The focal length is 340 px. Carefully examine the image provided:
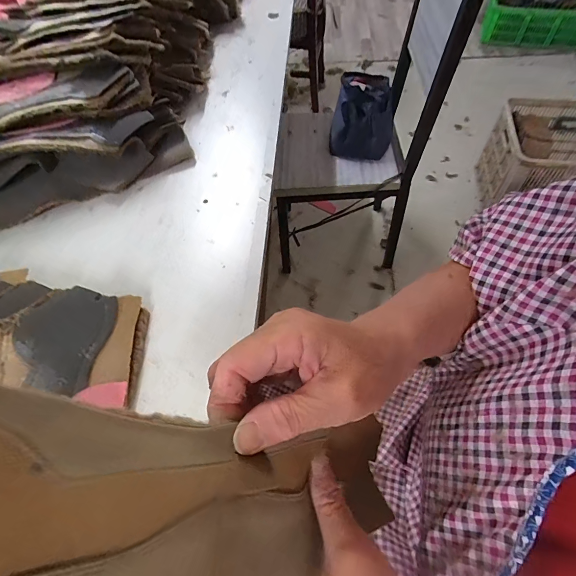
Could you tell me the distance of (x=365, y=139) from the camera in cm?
99.2

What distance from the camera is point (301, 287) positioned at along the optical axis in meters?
1.240

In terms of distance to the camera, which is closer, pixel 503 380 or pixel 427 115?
pixel 503 380

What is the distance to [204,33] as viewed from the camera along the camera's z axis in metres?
0.767

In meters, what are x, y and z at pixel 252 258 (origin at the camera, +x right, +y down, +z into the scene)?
(-0.049, -0.040, 0.467)

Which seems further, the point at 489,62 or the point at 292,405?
the point at 489,62

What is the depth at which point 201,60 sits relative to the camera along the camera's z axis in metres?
0.754

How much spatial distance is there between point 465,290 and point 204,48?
80.9 centimetres

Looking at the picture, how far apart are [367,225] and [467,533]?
1.208 metres

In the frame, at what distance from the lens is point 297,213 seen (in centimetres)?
143.6

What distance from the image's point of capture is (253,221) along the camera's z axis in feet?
1.639

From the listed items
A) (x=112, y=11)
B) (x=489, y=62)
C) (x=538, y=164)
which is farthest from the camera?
(x=489, y=62)

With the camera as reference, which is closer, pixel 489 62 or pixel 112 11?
pixel 112 11

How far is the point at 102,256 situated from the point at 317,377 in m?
0.423

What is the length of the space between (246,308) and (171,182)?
271mm

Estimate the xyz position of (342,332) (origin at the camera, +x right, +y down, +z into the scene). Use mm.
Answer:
(31, 25, 192)

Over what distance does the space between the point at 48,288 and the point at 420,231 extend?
1268 mm

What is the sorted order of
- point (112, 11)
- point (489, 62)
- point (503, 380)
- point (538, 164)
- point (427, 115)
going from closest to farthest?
point (503, 380)
point (112, 11)
point (427, 115)
point (538, 164)
point (489, 62)

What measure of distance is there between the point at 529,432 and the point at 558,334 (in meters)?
0.070

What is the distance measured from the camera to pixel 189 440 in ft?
0.511

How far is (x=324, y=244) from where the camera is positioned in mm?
1293

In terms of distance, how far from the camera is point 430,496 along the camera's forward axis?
0.269 meters

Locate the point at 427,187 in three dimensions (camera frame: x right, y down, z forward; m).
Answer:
(0.614, -0.442, 1.489)
